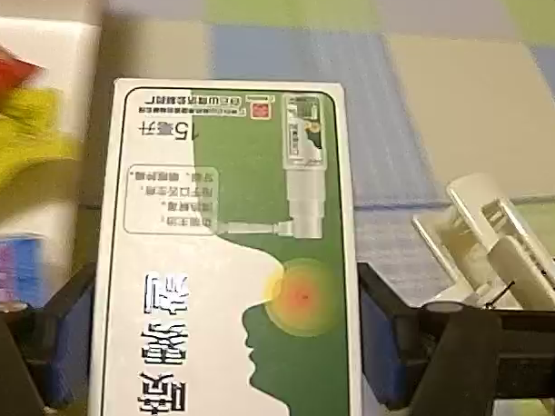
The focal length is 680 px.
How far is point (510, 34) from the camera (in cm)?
55.3
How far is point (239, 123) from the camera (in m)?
0.143
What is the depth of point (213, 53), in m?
0.471
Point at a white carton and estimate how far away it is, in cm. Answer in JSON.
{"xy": [228, 341], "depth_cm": 11.6}
